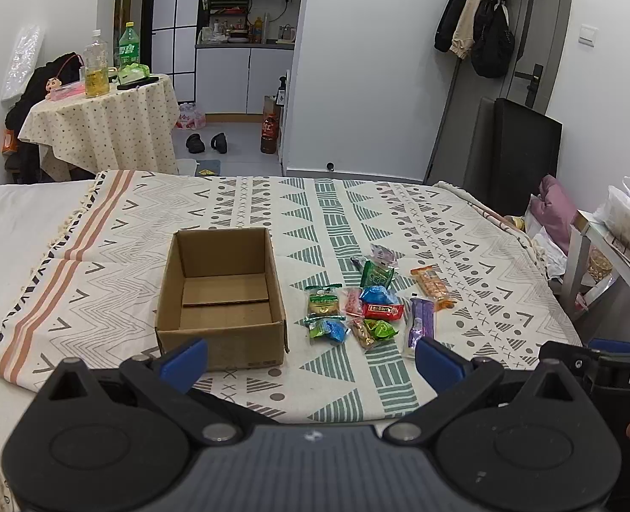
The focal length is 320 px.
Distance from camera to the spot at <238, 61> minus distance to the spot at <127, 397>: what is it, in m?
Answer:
It's 2.26 m farther away.
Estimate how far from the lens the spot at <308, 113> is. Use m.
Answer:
Around 1.64 m.
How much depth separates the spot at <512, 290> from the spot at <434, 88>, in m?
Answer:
Approximately 0.99 m.
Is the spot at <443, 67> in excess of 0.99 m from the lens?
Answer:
Yep.
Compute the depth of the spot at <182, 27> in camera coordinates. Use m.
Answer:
2.36 m from the camera.
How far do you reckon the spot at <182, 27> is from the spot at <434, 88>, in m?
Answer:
2.54 m or so.
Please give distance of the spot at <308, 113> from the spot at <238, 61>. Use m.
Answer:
The distance is about 1.31 m.
